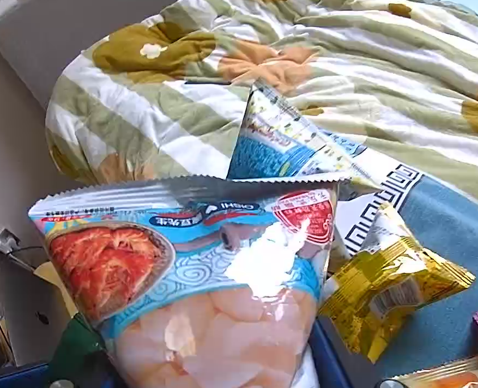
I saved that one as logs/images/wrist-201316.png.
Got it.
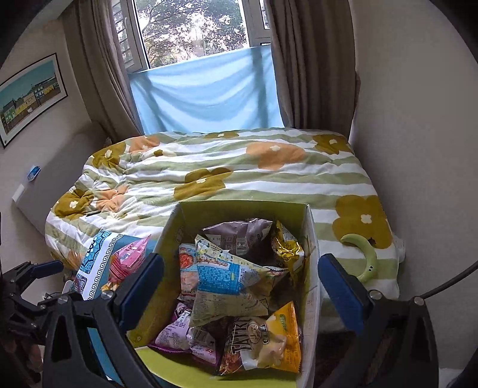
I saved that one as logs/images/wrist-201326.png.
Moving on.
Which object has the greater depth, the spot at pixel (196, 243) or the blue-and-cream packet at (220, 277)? The spot at pixel (196, 243).
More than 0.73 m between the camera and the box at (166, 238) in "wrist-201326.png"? No.
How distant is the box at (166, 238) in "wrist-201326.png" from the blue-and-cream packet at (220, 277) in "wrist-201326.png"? Approximately 0.147 m.
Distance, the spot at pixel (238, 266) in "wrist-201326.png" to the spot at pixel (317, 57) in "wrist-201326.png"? Approximately 1.345 m.
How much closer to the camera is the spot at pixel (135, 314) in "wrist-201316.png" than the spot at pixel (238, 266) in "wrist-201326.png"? 0.154 m.
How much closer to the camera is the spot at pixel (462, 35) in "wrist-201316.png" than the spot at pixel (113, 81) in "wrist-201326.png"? 0.308 m.
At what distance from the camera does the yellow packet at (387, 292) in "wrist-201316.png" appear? Approximately 0.171 m.
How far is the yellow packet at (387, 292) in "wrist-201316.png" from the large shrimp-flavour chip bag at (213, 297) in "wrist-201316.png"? Approximately 0.130 m.
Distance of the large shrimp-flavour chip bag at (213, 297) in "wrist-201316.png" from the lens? Approximately 0.082 m.
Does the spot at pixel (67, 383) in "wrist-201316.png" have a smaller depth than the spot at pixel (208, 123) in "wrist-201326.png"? Yes.
